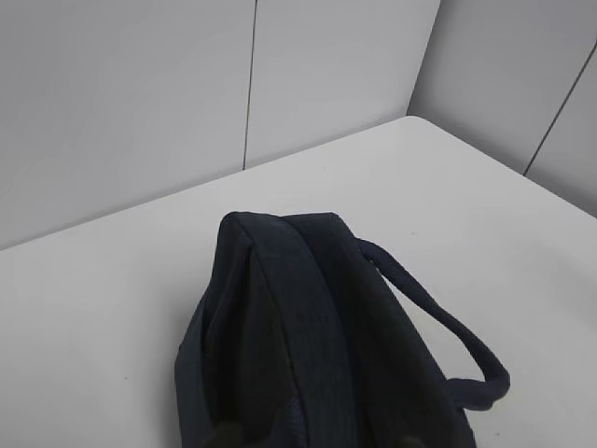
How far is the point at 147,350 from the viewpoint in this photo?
0.411m

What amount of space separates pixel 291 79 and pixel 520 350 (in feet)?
1.343

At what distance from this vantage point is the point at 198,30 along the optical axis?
1.555 ft

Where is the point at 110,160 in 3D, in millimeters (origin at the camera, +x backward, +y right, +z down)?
(-495, -201, -52)

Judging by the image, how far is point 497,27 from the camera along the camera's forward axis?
0.676 meters

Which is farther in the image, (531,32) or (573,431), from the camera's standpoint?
(531,32)

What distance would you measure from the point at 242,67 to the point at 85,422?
0.390 metres

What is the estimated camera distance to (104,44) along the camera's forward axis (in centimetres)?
42.3

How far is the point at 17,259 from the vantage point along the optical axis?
0.463 meters

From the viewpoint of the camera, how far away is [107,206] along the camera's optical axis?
524mm

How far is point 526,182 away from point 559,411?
0.343 m

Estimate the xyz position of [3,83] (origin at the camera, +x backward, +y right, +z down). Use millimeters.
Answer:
(-387, -247, -105)

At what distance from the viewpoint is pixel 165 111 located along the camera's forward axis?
0.505 metres

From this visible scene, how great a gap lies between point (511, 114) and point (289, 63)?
359 millimetres

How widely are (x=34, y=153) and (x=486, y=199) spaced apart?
54.0 cm

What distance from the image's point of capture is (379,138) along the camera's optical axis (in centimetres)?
71.1

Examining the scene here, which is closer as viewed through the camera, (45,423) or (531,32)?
(45,423)

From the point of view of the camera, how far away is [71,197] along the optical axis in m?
0.489

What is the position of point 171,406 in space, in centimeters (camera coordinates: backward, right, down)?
(-37.9, -10.4, 16.2)

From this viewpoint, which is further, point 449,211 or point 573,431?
point 449,211

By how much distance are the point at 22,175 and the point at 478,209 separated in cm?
52.9
